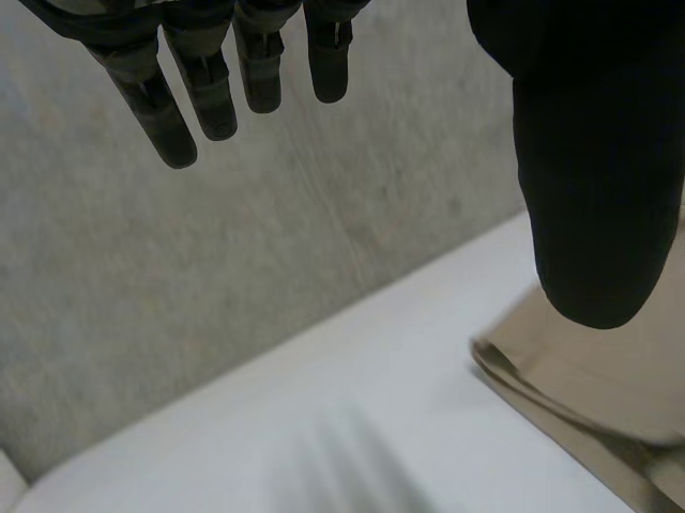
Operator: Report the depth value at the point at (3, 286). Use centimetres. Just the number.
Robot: 56.6
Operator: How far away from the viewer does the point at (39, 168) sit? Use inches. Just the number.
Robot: 22.2
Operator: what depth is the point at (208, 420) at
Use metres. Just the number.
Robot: 0.549
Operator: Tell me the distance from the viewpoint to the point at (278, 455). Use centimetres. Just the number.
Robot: 43.3
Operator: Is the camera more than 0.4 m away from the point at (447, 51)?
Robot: yes
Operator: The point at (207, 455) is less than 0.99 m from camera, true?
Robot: yes
